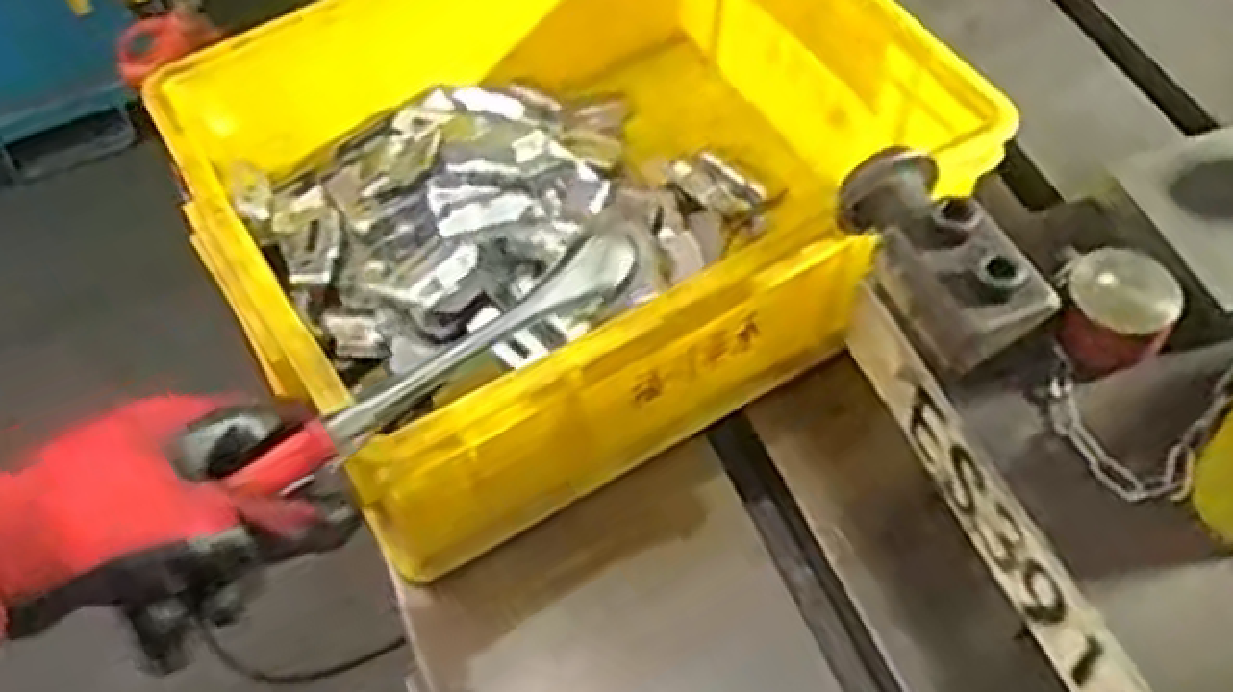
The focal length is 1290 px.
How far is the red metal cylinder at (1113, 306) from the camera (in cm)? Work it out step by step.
Opposite edges: (1107, 247), (1107, 375)
Real size ≈ 4.9 cm
Size in the image = 375 − 247 = 128 px
Distance from the camera = focal length × real size / size in the image = 1290 × 4.9 / 128 = 49.4 cm
